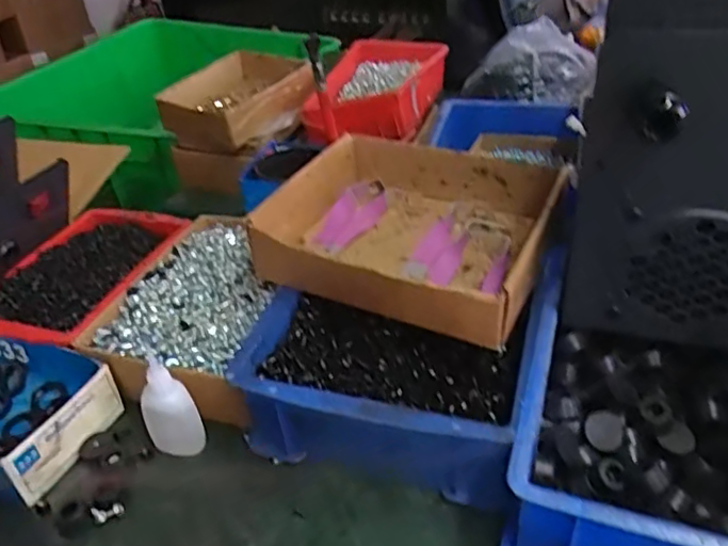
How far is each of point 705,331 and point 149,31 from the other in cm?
127.0

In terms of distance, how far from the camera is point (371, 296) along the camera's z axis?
1.541ft

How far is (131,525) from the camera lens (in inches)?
17.30

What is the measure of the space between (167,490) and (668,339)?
1.227ft

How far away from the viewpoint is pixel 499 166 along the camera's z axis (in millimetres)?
558

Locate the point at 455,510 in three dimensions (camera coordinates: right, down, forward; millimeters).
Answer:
(63, 163, 433)

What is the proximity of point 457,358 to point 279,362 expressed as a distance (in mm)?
136

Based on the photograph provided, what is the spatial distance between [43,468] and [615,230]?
0.431 meters

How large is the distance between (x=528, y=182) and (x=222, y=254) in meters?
0.294

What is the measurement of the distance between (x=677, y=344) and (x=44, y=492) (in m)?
0.474

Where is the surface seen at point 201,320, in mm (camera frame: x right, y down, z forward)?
(-137, 40, 531)

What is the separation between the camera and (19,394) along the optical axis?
0.536 m

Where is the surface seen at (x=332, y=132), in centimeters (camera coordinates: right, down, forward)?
(-3.1, -13.4, 60.0)

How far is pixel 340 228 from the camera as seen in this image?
1.831 feet

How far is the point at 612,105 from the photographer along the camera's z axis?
1.180 ft

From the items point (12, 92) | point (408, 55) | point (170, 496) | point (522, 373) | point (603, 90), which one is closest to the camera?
point (603, 90)

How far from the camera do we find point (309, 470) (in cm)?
46.4

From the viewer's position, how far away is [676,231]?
390mm

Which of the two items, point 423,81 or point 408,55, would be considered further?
point 408,55

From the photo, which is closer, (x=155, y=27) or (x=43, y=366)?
(x=43, y=366)

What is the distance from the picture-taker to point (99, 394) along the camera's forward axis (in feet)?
1.615

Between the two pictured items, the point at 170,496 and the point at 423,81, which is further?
the point at 423,81

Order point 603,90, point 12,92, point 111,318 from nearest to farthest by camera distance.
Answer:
point 603,90 < point 111,318 < point 12,92
